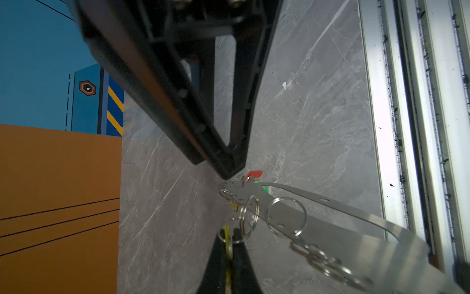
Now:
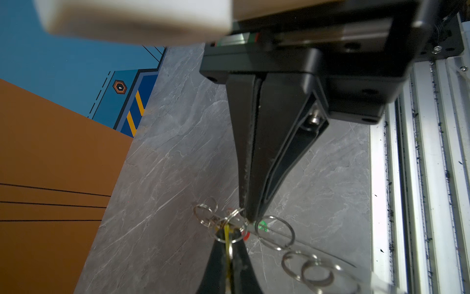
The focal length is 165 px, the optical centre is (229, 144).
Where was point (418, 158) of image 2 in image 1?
[427, 70]
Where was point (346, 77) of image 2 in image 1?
moved
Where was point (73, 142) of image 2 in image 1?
[61, 159]
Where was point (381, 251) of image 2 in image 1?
[391, 185]
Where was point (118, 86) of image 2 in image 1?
[85, 87]
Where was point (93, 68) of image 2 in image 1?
[50, 76]
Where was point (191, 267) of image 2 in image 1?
[207, 243]
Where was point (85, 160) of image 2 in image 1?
[81, 172]
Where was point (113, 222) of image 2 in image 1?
[129, 220]
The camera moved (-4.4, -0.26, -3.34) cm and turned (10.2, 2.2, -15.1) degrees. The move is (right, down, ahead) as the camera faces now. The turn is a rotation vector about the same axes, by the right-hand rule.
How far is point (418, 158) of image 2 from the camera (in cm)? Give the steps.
Same point in image 1: (427, 70)
Lens distortion: small, but non-square pixels can throw off triangulation
Depth by eye ≈ 27.6 cm
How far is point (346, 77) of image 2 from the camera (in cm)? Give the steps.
Same point in image 1: it moved, so can't triangulate
Depth by eye ≈ 7.5 cm
